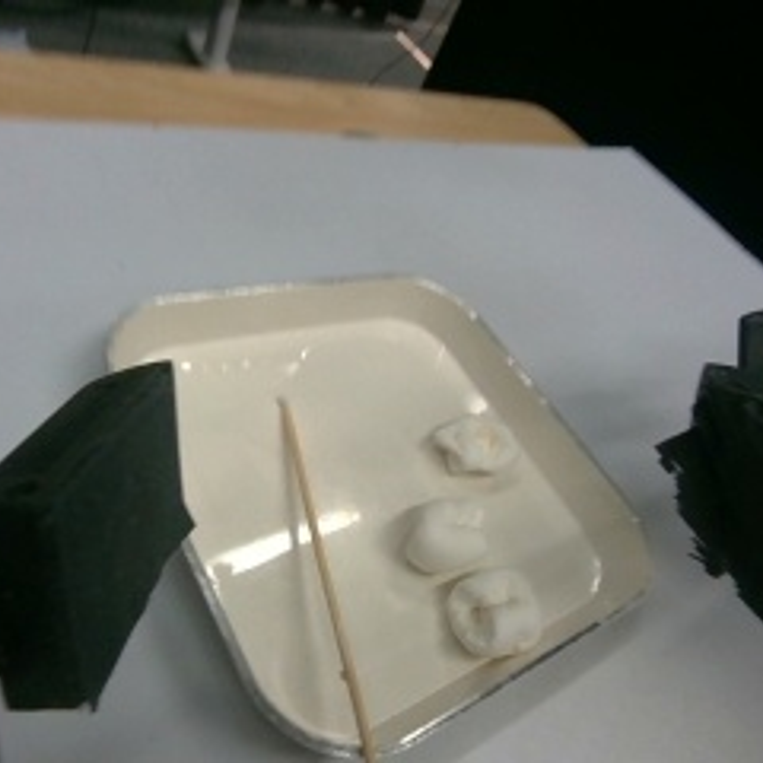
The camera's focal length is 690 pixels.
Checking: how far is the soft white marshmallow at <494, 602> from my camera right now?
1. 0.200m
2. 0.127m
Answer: 1. 0.200m
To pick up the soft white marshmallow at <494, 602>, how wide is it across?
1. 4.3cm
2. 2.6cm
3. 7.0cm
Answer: 2. 2.6cm
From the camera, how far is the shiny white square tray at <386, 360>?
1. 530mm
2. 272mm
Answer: 2. 272mm
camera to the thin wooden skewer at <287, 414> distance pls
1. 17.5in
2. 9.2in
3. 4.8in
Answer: 2. 9.2in
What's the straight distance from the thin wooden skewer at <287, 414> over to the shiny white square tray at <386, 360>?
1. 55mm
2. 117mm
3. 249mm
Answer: 1. 55mm
